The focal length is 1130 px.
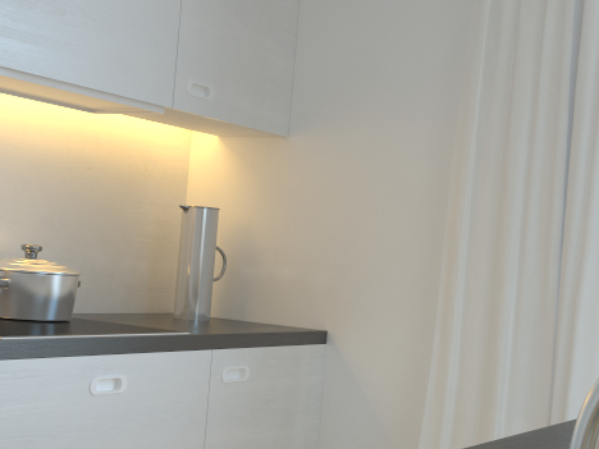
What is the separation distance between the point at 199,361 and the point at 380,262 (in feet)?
2.42

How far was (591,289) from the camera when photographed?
296cm

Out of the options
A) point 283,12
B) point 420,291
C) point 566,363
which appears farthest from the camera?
point 283,12

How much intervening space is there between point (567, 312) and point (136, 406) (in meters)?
1.15

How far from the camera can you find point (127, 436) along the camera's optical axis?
2721 millimetres

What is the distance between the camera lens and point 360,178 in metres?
3.48

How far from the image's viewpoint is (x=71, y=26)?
9.08ft

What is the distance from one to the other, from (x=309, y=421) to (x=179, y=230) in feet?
2.65

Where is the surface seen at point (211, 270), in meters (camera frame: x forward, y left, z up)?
(3.55, 0.27, -0.14)

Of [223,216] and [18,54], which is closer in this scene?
[18,54]

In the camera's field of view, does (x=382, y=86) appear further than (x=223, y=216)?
No

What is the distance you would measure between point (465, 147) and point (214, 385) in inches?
38.4

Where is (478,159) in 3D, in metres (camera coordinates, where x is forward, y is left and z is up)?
(3.22, -0.51, 0.19)

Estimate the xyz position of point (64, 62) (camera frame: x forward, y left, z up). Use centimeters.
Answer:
(276, 57, 39)

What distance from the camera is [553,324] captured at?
3.04 m

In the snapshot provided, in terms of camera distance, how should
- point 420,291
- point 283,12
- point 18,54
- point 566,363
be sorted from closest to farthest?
point 18,54
point 566,363
point 420,291
point 283,12

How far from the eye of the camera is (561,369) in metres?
2.99

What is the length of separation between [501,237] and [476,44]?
561 mm

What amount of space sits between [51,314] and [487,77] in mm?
1373

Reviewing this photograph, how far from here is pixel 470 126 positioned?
322 cm

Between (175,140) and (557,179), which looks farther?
(175,140)

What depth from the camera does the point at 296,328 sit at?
11.5 ft

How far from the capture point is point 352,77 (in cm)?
352
